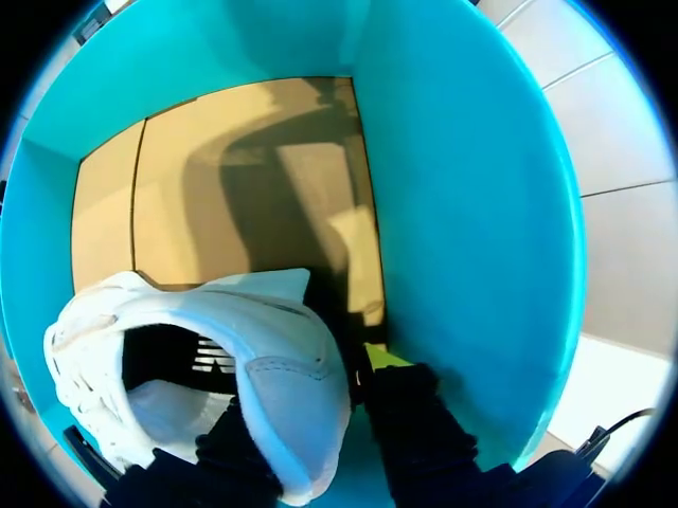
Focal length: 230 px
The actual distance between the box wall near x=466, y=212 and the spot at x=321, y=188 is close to 110 mm.
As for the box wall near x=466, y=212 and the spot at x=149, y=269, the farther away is the spot at x=149, y=269.
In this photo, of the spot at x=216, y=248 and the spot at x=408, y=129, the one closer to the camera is the spot at x=408, y=129.
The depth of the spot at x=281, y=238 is 151 mm.
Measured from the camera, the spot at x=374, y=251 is 159 mm away.
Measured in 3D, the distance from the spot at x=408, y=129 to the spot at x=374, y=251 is 89 mm.
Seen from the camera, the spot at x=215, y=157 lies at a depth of 144 mm.
